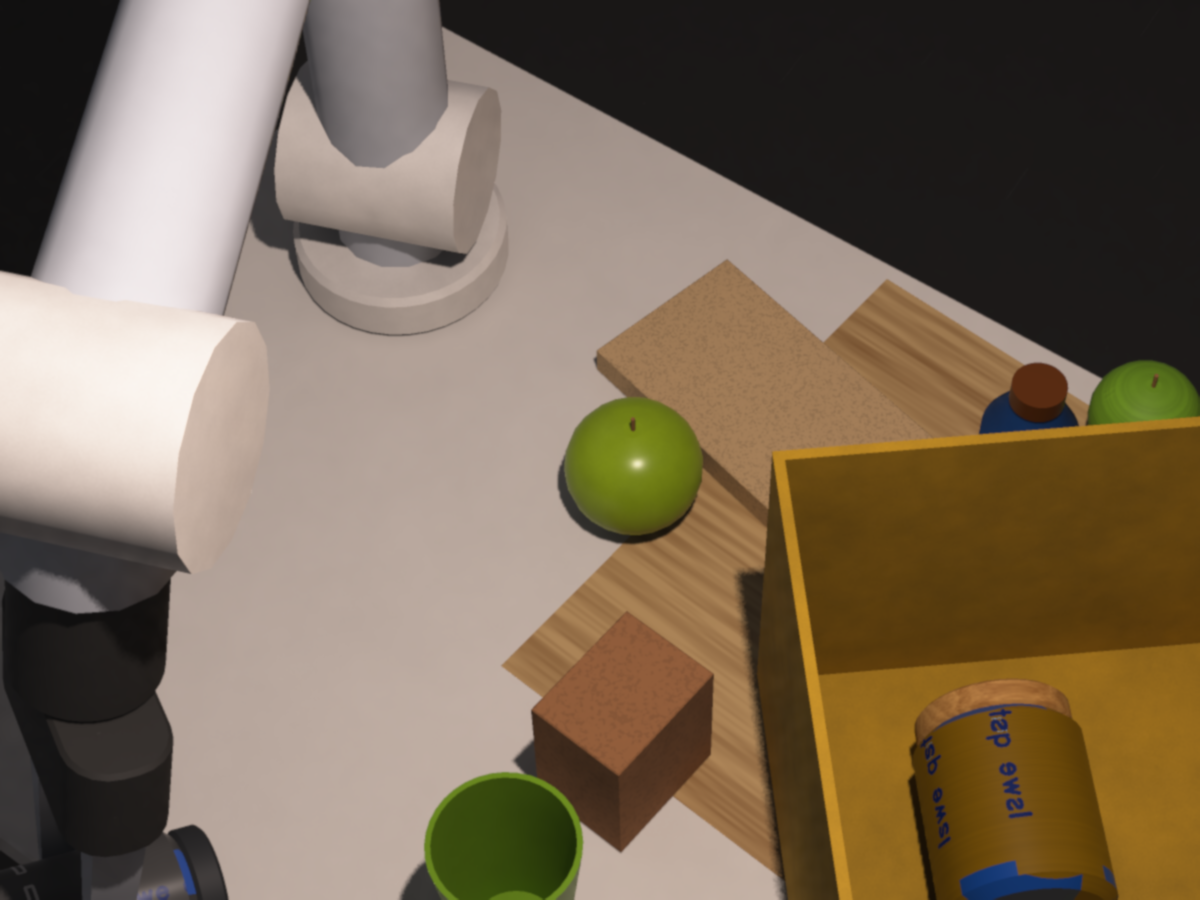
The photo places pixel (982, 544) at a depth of 1.24m.
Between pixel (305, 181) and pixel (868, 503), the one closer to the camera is pixel (868, 503).
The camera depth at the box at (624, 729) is 1.22m.
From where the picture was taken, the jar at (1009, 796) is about 1.20m away.
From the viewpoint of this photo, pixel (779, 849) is 1.28m away.
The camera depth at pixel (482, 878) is 1.25m.
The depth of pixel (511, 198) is 1.54m.
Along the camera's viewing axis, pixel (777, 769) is 1.27m out.
